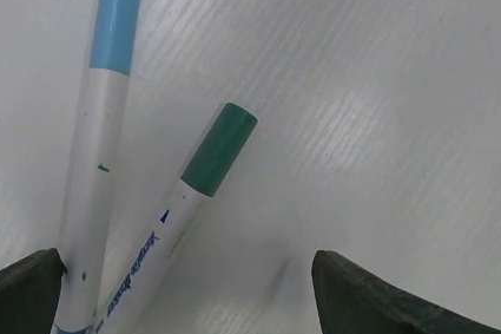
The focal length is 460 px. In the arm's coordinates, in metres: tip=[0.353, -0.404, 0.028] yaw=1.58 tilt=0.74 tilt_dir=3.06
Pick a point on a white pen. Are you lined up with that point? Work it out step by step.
White pen: at (85, 227)
Spot straight below the gripper: (185, 248)
Error right in the image ~ -0.034 m
Error up in the image ~ 0.009 m
Image right, in the arm's axes = (cos(yaw), sin(yaw)) = (cos(1.58), sin(1.58)) = (-0.009, 1.000)
Image up, in the arm's axes = (-sin(yaw), cos(yaw)) = (-1.000, -0.009)
Move = error right * image right + error up * image up = -0.034 * (-0.009, 1.000) + 0.009 * (-1.000, -0.009) = (-0.009, -0.034) m
Goal = tip + move = (0.353, -0.404) + (-0.009, -0.034) = (0.344, -0.438) m
Length of the move = sqrt((-0.009)**2 + (-0.034)**2) = 0.035 m
Lined up (within 0.02 m)? 0.035 >= 0.02, so no
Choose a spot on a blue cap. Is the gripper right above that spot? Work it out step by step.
Blue cap: at (111, 44)
Spot straight below the gripper: (185, 248)
Error right in the image ~ -0.022 m
Error up in the image ~ 0.067 m
Image right, in the arm's axes = (cos(yaw), sin(yaw)) = (cos(1.58), sin(1.58)) = (-0.009, 1.000)
Image up, in the arm's axes = (-sin(yaw), cos(yaw)) = (-1.000, -0.009)
Move = error right * image right + error up * image up = -0.022 * (-0.009, 1.000) + 0.067 * (-1.000, -0.009) = (-0.067, -0.023) m
Goal = tip + move = (0.353, -0.404) + (-0.067, -0.023) = (0.286, -0.427) m
Length of the move = sqrt((-0.067)**2 + (-0.023)**2) = 0.071 m
Lined up (within 0.02 m)? 0.071 >= 0.02, so no
